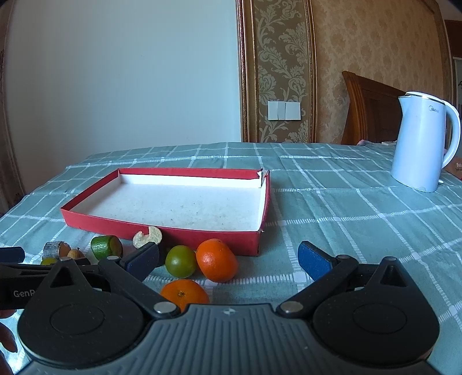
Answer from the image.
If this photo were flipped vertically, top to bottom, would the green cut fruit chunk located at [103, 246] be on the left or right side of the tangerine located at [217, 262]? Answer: Left
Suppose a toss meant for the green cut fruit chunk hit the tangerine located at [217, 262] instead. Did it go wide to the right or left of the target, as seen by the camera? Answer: Right
